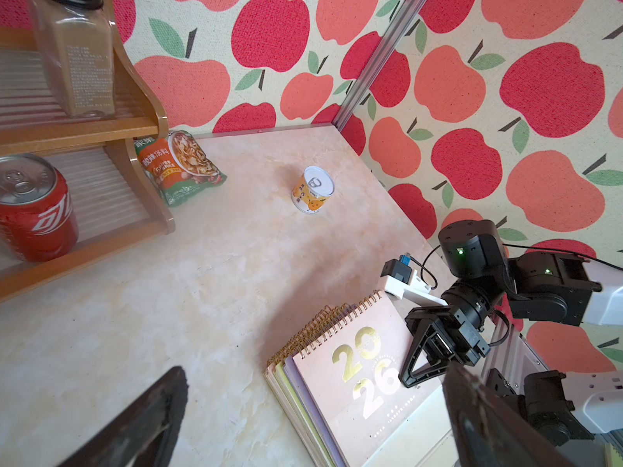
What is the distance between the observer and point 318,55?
0.615m

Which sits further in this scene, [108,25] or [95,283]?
[95,283]

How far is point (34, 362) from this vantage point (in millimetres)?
261

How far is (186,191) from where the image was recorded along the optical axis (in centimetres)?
42.2

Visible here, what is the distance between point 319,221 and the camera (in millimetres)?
568

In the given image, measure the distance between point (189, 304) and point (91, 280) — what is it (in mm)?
114

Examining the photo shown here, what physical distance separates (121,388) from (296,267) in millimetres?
279

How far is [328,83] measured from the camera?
0.711m

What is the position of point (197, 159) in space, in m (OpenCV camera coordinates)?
(-0.201, -0.123, 0.459)

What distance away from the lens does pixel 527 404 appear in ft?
1.462

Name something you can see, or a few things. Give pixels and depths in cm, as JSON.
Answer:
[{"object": "green snack packet", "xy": [181, 165], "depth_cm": 43.2}, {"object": "wooden shelf", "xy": [63, 132], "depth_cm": 22.9}, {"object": "red can", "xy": [24, 206], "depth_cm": 22.6}, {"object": "pink calendar", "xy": [370, 409], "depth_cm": 31.5}, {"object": "jar", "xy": [76, 60], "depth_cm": 21.3}, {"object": "small yellow tin", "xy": [314, 194], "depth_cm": 52.0}]

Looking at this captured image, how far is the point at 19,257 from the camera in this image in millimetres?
284

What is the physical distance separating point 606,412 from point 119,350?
0.651m

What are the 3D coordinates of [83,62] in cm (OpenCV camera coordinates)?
(-19.2, -13.4, 21.7)

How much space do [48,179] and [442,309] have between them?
0.447 metres

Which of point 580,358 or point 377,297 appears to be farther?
point 580,358

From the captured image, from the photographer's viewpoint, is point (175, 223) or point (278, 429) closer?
point (278, 429)

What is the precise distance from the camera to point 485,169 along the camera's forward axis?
66.1 centimetres
